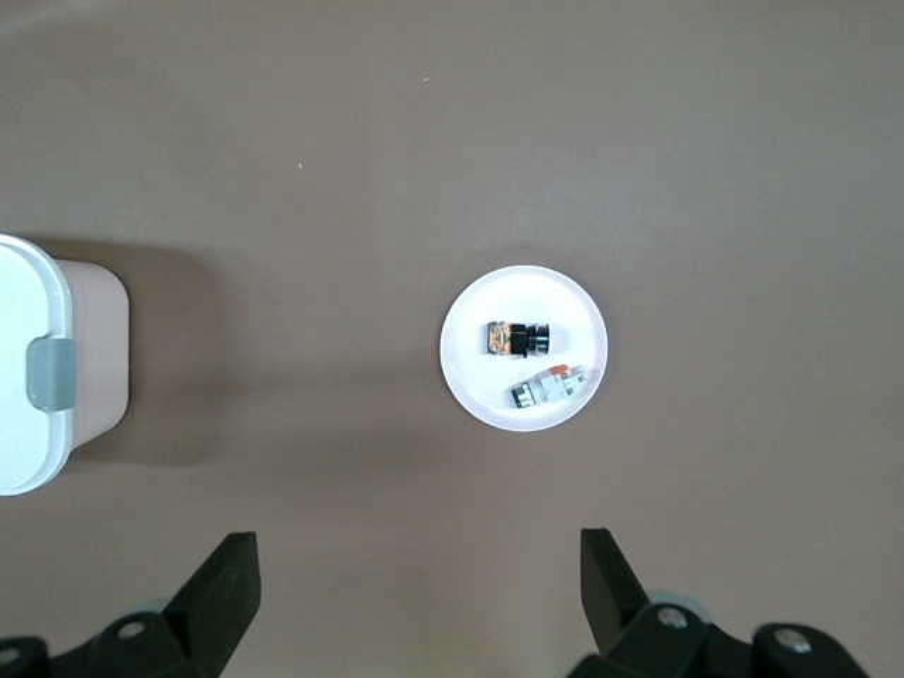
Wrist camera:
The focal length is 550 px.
Estimate the distance from the camera to the white box.
Answer: 47.1 cm.
To pick up the small white plate, how wide is it across?
Answer: 18.7 cm.
Find the distance between the orange switch and the camera.
Answer: 59.7 cm.
How much distance separates the camera from the small white plate?
Answer: 62.1 cm.
